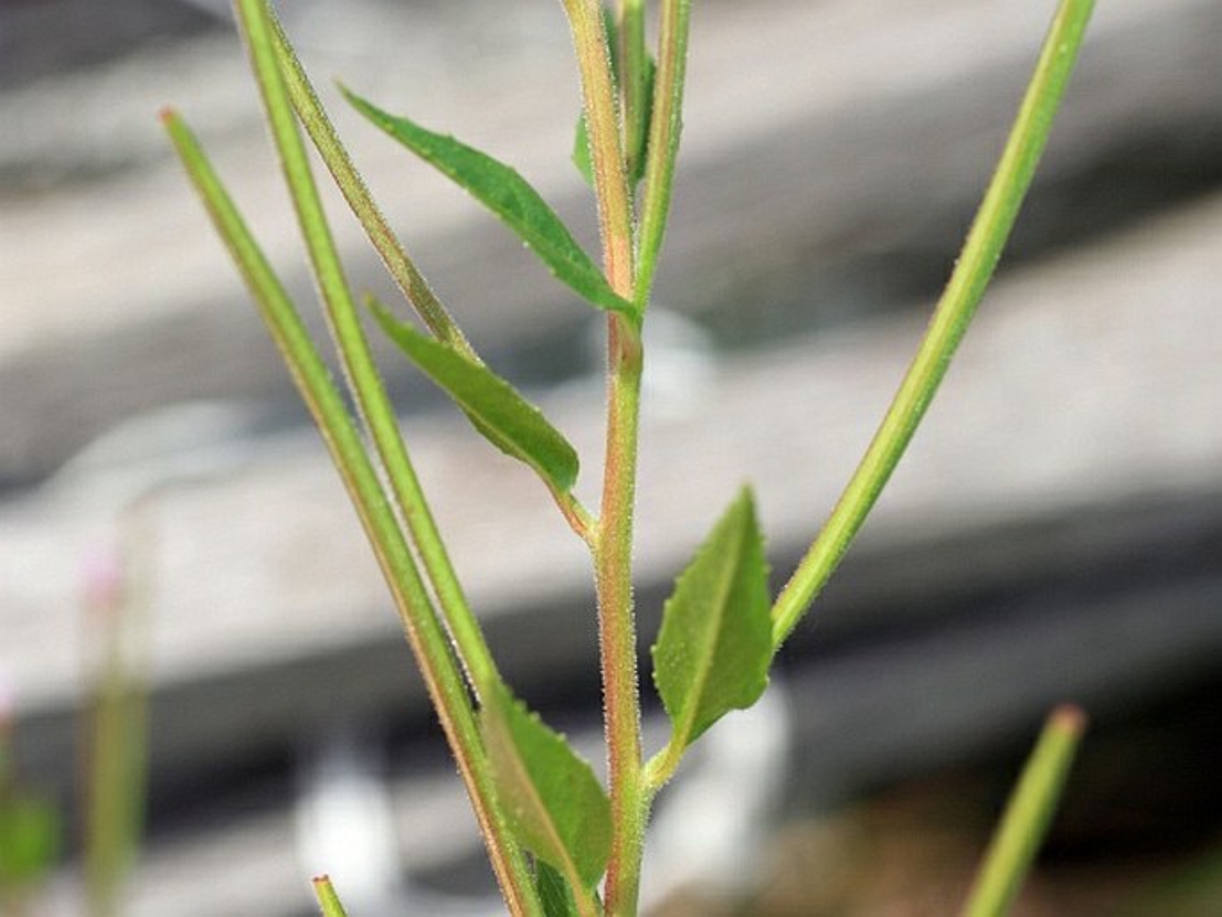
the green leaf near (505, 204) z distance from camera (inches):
6.3
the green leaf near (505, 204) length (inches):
0.8
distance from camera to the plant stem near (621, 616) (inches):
6.3
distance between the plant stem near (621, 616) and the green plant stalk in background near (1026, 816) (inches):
1.6
